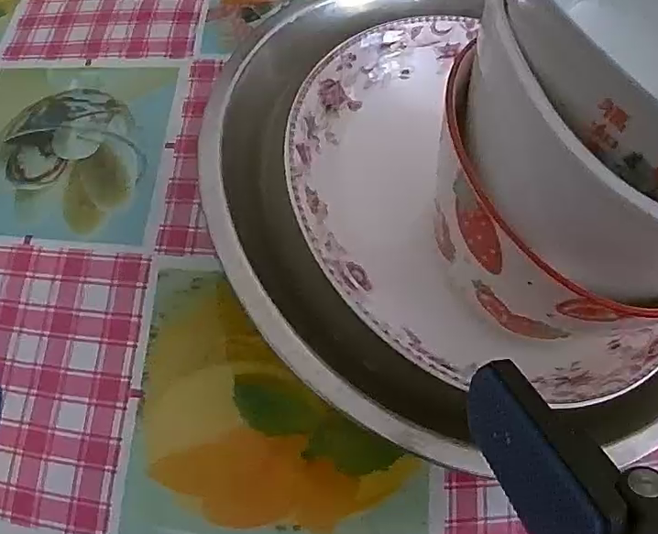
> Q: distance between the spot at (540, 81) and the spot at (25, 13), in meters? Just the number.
0.333
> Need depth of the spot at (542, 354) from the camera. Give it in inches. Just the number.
7.7
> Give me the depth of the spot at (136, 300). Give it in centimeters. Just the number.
22.9
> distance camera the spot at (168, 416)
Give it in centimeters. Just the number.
20.8
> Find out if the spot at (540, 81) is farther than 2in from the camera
Yes
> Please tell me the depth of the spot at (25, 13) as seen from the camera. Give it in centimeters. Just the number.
30.3
